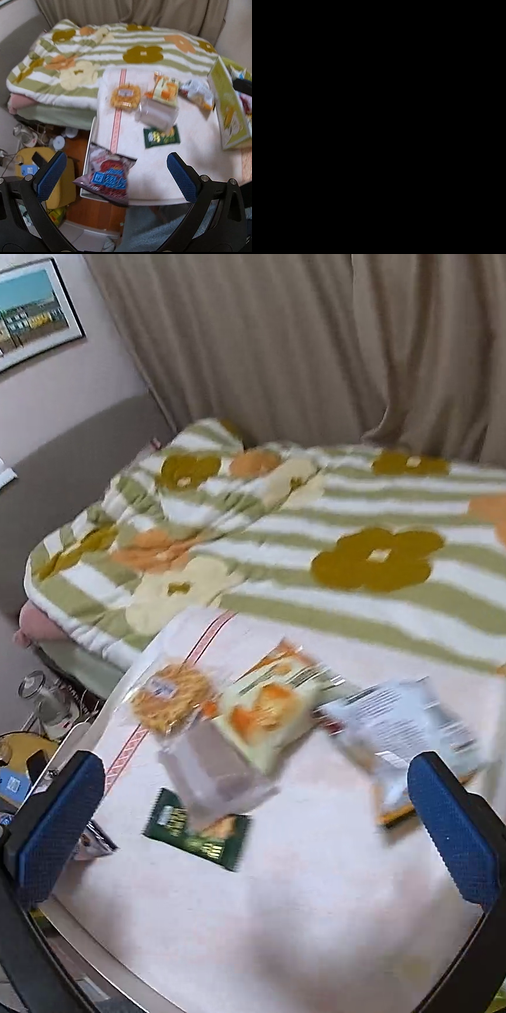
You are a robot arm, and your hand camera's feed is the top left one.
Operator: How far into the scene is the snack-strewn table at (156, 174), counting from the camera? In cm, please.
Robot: 26.7cm.
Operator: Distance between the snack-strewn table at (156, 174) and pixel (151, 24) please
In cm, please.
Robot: 149.4cm.
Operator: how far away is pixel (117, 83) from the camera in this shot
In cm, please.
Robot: 37.4cm.
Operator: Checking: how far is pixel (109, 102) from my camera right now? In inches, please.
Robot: 13.5in.
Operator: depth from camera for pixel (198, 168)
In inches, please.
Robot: 10.5in.
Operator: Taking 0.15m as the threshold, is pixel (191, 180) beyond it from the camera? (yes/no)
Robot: No.
